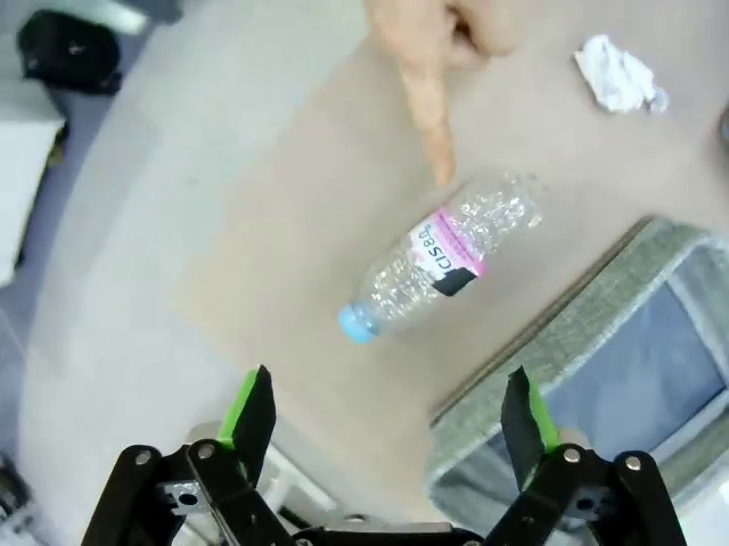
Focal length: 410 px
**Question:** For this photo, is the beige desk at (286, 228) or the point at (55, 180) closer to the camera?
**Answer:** That would be the beige desk at (286, 228).

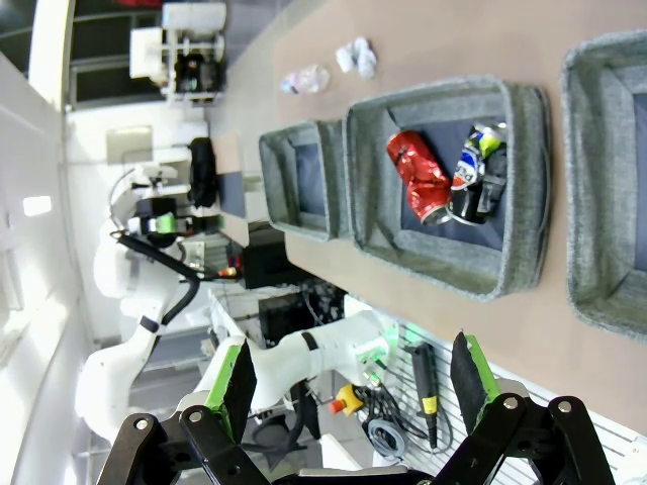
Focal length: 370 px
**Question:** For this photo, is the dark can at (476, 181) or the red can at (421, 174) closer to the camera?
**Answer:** That would be the dark can.

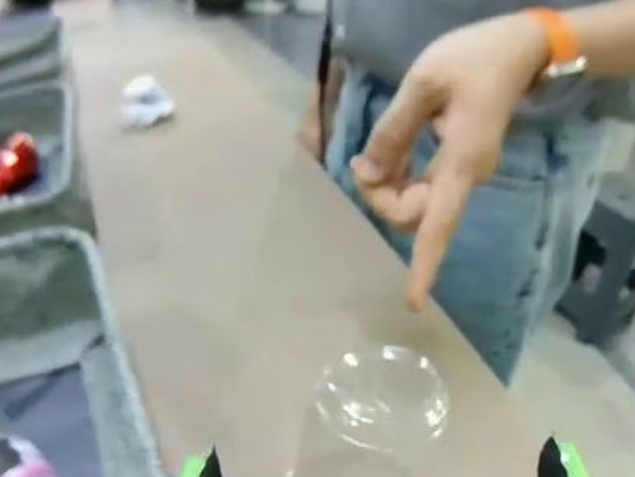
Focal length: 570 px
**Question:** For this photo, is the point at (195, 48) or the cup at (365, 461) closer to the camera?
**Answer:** That would be the cup at (365, 461).

